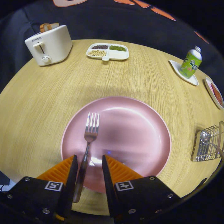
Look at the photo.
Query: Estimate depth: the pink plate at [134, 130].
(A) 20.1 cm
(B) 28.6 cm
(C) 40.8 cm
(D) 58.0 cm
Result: (A) 20.1 cm
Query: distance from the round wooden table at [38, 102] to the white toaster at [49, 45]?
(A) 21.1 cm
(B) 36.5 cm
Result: (A) 21.1 cm
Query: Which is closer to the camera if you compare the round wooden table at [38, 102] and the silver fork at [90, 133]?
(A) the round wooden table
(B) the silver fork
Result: (B) the silver fork
